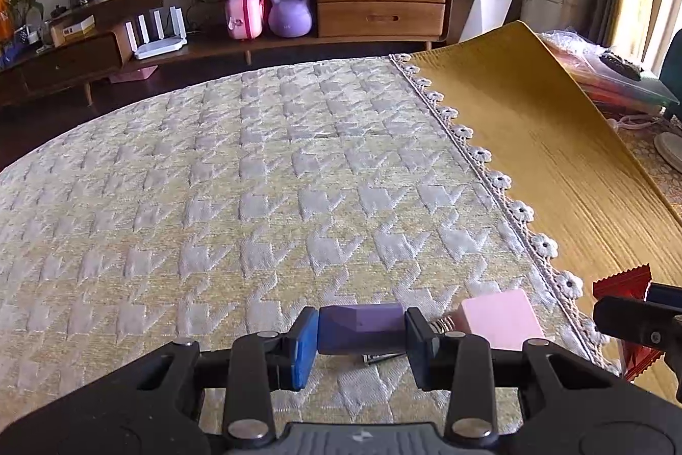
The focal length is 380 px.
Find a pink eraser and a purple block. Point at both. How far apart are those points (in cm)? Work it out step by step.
Pink eraser: at (505, 318), depth: about 19.5 cm
Purple block: at (357, 328), depth: about 13.5 cm
Difference in the image plane: about 8.1 cm
Depth difference = 19.5 - 13.5 = 6.0 cm
Distance = sqrt(difference in the image plane^2 + depth difference^2) = sqrt(8.1^2 + 6.0^2) = 10.1 cm
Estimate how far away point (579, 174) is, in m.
0.30
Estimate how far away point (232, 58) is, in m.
1.55
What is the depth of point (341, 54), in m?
1.42
